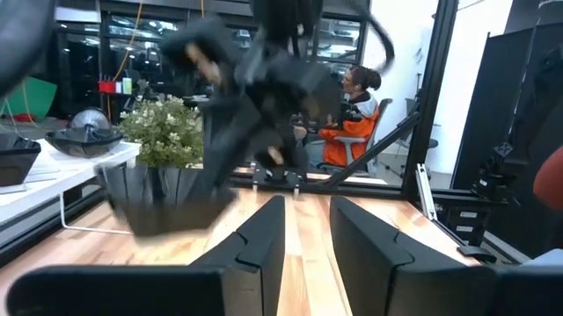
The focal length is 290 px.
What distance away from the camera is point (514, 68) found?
245.1cm

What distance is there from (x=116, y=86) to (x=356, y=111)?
3.74 m

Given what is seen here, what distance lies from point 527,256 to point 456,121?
169.2cm

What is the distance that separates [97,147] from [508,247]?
286.8 centimetres

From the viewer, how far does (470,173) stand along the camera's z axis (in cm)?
281.3

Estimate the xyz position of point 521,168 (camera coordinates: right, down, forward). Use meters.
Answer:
(0.613, 0.020, 0.725)

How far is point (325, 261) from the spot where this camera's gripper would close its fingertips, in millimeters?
380

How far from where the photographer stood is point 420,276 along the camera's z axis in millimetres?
50

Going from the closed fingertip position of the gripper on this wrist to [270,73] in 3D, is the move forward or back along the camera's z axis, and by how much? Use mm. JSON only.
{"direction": "forward", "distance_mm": 152}

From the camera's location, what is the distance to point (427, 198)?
27.43 inches

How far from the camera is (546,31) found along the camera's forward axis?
7.197 feet

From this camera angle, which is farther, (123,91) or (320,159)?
(123,91)

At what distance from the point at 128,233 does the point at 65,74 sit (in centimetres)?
505.2

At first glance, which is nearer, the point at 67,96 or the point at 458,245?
the point at 458,245

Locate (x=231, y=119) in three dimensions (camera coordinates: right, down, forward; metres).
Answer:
(-0.048, -0.038, 0.265)

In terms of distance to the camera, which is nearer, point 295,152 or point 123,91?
point 295,152

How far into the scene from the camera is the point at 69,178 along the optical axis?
295mm

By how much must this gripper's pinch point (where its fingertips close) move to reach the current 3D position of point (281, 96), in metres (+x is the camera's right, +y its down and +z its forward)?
(-0.011, -0.079, 0.151)

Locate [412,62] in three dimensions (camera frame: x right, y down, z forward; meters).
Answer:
(1.733, -1.327, 3.810)

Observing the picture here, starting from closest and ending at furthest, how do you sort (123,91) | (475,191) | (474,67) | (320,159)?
(475,191)
(320,159)
(474,67)
(123,91)

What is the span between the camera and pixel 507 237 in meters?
2.30

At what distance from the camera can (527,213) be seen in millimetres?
2106

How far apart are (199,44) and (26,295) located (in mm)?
221

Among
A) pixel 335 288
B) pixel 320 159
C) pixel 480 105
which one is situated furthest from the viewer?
pixel 480 105

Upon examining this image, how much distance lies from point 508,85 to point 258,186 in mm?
2804

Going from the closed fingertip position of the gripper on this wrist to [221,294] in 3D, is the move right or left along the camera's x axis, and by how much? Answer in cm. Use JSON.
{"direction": "left", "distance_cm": 1.8}

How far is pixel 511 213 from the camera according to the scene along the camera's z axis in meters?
2.26
